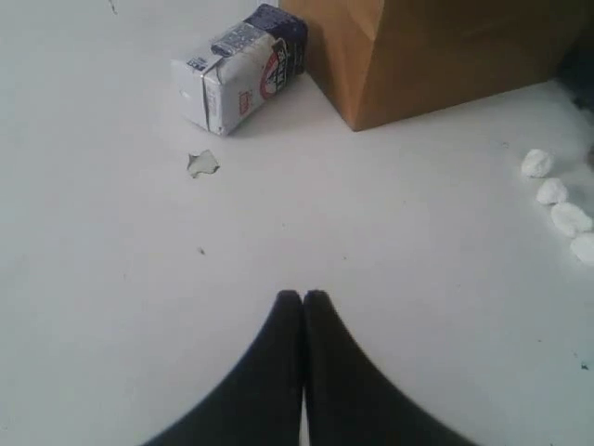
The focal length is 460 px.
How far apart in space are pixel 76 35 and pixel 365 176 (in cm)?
26.7

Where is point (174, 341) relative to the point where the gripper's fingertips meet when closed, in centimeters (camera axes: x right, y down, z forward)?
(-6.0, 3.4, 10.0)

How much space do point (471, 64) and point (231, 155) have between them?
189 mm

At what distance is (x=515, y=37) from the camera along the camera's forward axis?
34.0cm

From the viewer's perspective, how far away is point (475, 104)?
37.9 cm

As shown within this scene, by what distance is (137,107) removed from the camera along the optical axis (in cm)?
33.1

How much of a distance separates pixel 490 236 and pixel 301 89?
0.592ft

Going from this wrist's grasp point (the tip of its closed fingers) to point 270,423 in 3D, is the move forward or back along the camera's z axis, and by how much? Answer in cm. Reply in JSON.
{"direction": "back", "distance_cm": 5.6}

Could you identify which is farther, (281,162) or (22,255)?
(281,162)

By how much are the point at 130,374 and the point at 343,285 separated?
11.4 centimetres

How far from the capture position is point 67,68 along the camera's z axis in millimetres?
352

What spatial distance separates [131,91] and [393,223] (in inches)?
8.45

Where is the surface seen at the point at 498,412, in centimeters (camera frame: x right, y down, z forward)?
(9.5, 9.7, 21.5)

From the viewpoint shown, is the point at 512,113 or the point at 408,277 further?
the point at 512,113

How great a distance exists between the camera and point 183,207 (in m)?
0.275

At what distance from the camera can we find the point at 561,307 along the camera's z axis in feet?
0.844

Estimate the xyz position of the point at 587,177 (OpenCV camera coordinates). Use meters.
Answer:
(0.212, -0.018, 0.334)

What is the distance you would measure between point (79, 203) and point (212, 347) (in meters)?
0.121

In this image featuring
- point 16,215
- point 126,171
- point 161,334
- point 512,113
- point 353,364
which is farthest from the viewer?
point 512,113

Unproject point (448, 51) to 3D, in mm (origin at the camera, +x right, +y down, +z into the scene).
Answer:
(105, -104, 317)

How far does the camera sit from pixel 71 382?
203mm

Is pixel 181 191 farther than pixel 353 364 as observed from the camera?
Yes

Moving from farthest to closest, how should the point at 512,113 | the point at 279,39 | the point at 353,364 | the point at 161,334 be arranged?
the point at 512,113 > the point at 279,39 > the point at 161,334 > the point at 353,364

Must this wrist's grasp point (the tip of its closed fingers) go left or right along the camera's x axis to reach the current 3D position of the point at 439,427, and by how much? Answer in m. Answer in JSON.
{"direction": "right", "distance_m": 0.018}

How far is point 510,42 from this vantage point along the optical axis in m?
0.342

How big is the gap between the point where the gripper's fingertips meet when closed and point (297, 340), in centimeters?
2.9

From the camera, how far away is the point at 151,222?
0.870ft
